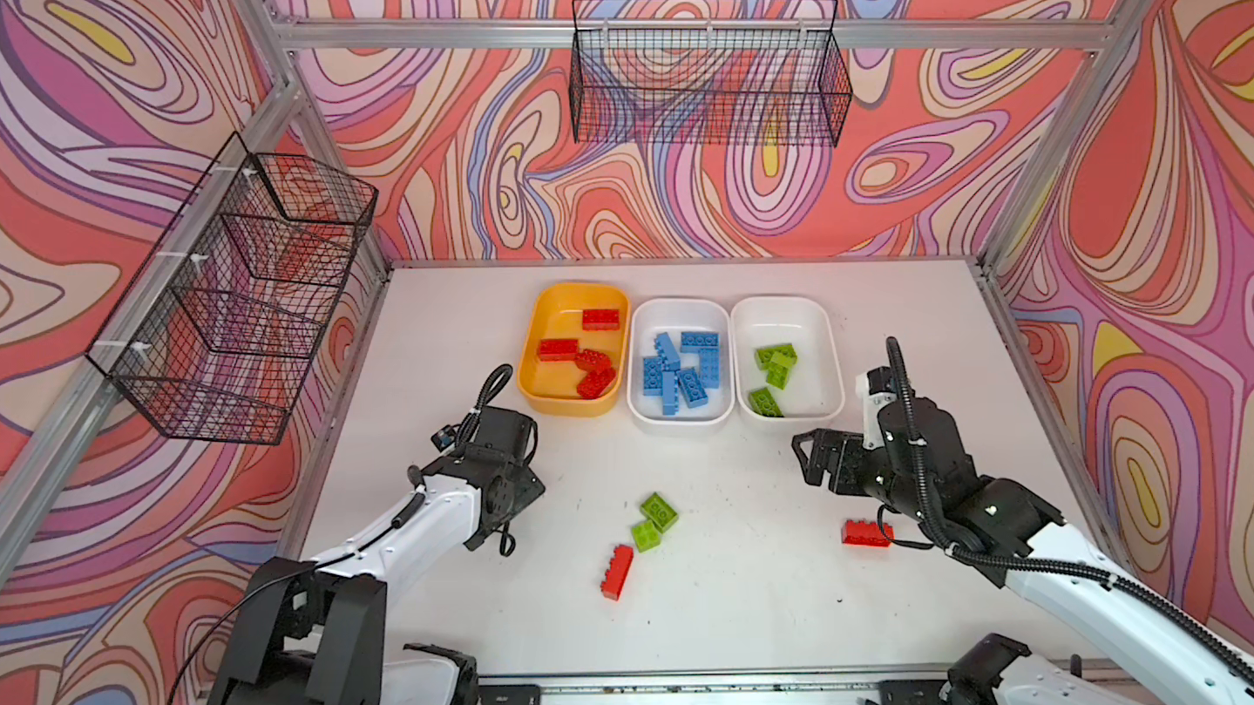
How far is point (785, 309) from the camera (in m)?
1.090
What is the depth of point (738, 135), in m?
1.098
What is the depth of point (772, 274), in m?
1.283
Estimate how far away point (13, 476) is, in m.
0.543
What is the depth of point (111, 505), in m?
0.659
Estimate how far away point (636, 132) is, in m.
1.083
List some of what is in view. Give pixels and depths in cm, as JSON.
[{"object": "red lego centre flat", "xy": [598, 374], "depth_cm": 103.5}, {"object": "blue lego upper pair", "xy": [667, 351], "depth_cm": 107.8}, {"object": "red lego", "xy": [618, 567], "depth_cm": 84.2}, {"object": "blue lego mid right", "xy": [689, 342], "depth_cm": 108.8}, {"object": "blue lego left cluster", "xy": [652, 369], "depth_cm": 105.0}, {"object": "red lego centre upright", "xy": [590, 320], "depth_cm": 111.9}]
